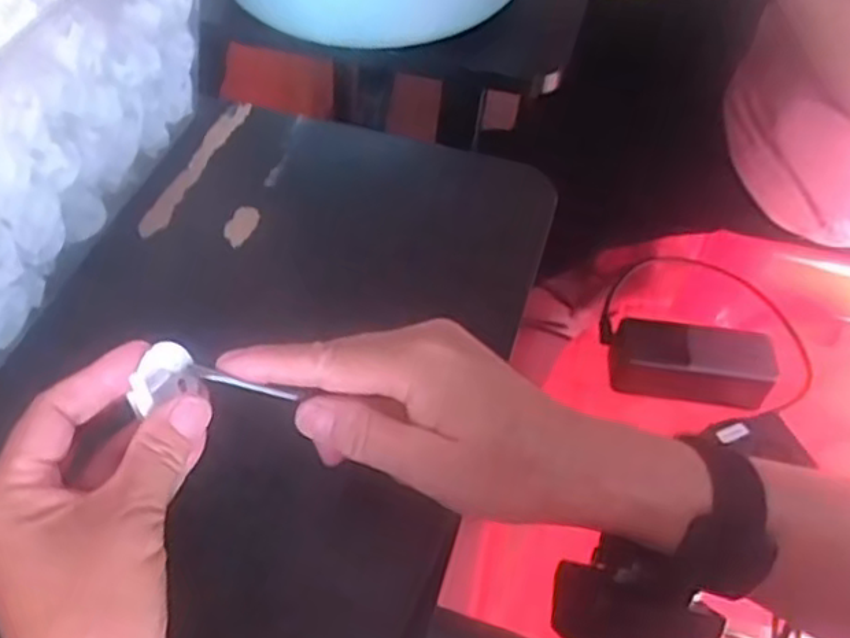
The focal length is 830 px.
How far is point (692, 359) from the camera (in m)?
0.698
